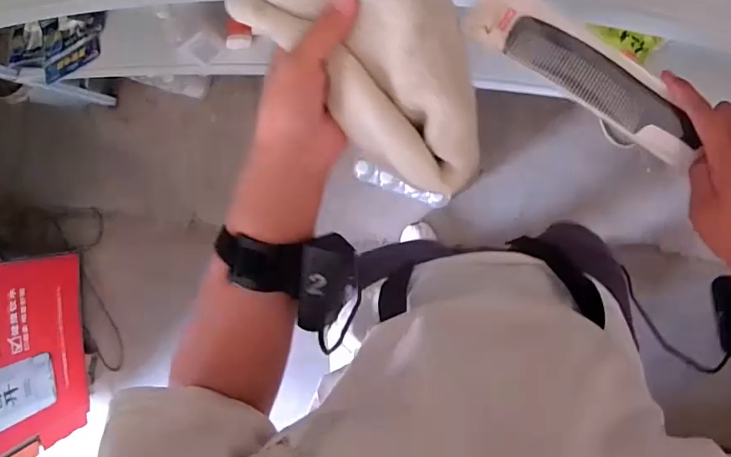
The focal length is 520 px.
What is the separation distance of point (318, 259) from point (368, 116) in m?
0.104

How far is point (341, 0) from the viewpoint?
309 millimetres

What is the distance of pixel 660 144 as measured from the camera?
33.8 cm

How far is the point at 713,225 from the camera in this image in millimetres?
301

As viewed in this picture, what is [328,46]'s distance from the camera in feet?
1.070

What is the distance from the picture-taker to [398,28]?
0.977ft

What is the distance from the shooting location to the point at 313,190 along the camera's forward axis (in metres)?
0.373

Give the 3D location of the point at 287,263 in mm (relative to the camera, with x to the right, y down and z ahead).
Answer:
(-56, 25, 363)

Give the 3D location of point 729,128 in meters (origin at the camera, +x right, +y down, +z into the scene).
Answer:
(0.264, -0.076, 0.304)

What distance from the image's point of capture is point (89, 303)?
1534 mm

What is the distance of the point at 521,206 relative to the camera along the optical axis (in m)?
1.337

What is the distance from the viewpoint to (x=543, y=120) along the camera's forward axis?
1244mm

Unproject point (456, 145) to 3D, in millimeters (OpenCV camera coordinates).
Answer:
(58, -54, 324)
